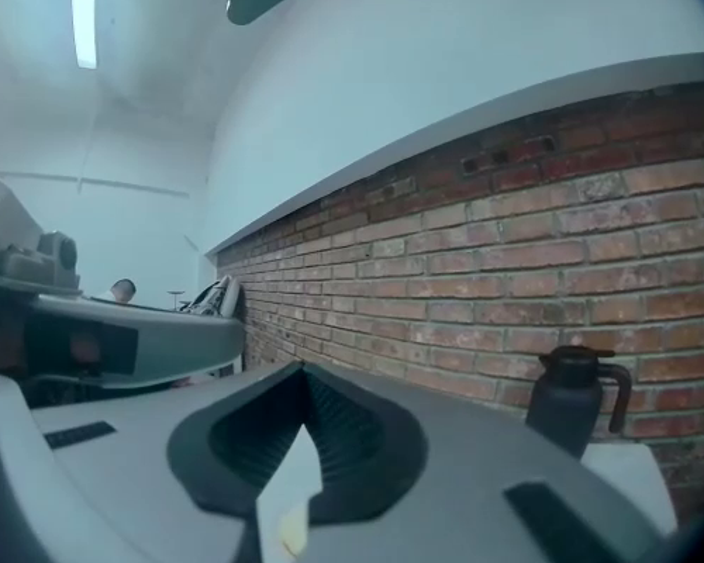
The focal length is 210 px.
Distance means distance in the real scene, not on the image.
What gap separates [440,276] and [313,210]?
586 mm

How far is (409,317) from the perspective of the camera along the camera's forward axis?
1.923 ft

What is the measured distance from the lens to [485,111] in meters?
0.329

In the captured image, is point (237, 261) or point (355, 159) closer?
point (355, 159)

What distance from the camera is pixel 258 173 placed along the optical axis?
92.0 centimetres

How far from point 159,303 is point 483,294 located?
2343mm

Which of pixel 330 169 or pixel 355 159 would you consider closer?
pixel 355 159

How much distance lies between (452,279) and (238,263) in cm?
146.7

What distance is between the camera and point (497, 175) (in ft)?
1.390

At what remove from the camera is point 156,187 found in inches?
57.42

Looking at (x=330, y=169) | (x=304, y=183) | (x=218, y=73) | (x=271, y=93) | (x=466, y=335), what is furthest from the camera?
(x=218, y=73)

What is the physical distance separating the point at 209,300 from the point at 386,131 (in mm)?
1286

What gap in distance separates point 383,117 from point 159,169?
2395 mm

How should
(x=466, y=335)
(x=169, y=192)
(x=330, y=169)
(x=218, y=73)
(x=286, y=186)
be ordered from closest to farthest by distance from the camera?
(x=466, y=335) < (x=330, y=169) < (x=286, y=186) < (x=218, y=73) < (x=169, y=192)

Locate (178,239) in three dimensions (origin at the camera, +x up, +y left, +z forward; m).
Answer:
(0.393, 1.722, 1.662)

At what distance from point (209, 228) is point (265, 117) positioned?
47.93 inches

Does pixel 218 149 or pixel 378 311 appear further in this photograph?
pixel 218 149

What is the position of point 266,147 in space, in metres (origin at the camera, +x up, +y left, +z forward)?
(0.662, 0.400, 0.864)

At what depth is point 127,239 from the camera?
1280 millimetres

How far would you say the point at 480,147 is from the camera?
0.436m

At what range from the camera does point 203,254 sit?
1793mm

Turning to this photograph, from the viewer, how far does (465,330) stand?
0.488 metres

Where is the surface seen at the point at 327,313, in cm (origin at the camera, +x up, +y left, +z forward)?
(-12.1, 9.1, 80.1)
